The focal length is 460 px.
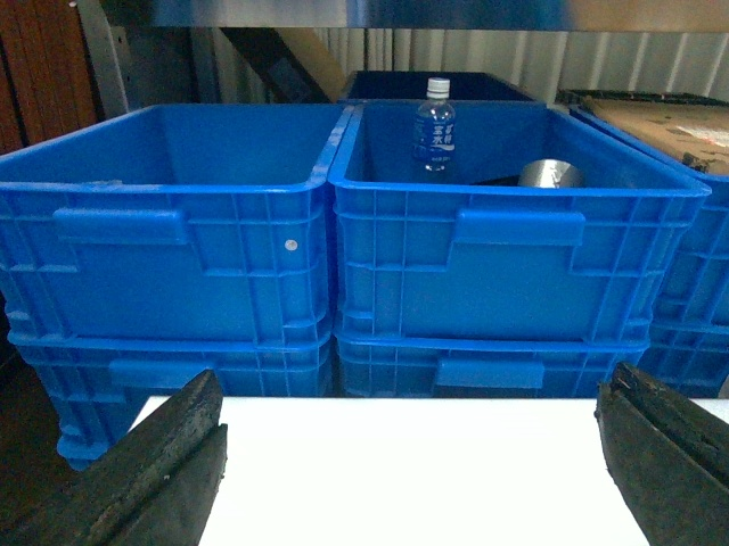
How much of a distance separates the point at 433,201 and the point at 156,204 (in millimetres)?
219

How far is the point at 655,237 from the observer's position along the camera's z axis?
1.265ft

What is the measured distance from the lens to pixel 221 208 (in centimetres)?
36.2

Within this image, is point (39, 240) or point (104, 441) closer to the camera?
point (39, 240)

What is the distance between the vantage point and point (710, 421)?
0.079 metres

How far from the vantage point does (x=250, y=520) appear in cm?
34.4

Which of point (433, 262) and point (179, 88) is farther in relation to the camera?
point (179, 88)

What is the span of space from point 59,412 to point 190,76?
742mm

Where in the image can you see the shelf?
(342, 10)

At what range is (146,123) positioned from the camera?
2.160 feet

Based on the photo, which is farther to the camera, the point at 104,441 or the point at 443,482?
the point at 104,441

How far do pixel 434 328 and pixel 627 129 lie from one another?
15.27 inches

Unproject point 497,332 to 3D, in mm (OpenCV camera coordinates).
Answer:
(120, 47, 445)

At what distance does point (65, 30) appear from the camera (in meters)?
0.808

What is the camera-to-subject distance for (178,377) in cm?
44.2

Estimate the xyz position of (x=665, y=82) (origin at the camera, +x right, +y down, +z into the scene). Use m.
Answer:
(1.174, -0.814, 1.823)

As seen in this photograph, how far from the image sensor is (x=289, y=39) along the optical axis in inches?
45.05

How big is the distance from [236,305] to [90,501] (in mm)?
352
